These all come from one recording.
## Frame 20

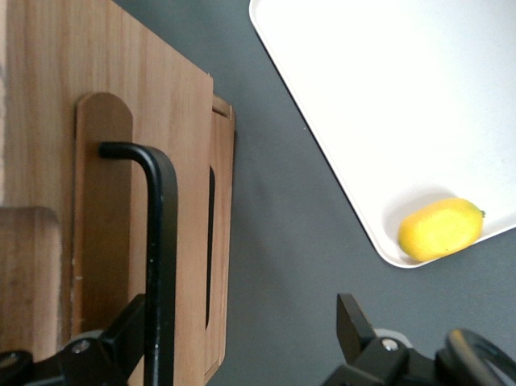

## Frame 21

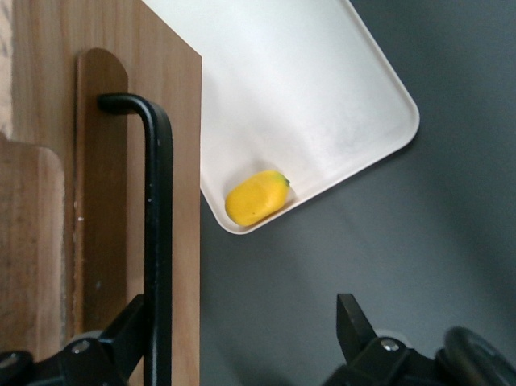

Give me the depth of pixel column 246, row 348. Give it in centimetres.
~40.8 centimetres
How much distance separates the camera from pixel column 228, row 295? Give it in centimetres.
~41.4 centimetres
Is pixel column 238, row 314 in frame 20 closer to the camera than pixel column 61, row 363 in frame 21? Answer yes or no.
No
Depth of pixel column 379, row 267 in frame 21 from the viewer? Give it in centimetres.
~35.7 centimetres
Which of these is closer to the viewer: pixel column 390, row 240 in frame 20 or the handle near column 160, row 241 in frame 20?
The handle near column 160, row 241 in frame 20
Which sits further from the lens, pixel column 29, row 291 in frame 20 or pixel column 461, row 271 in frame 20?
Pixel column 461, row 271 in frame 20
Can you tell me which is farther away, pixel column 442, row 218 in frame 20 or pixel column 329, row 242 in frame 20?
Pixel column 329, row 242 in frame 20
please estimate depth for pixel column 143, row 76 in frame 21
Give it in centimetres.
~17.9 centimetres
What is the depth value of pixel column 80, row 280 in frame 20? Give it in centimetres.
~12.6 centimetres
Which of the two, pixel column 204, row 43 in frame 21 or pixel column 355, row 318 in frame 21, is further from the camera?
Pixel column 204, row 43 in frame 21
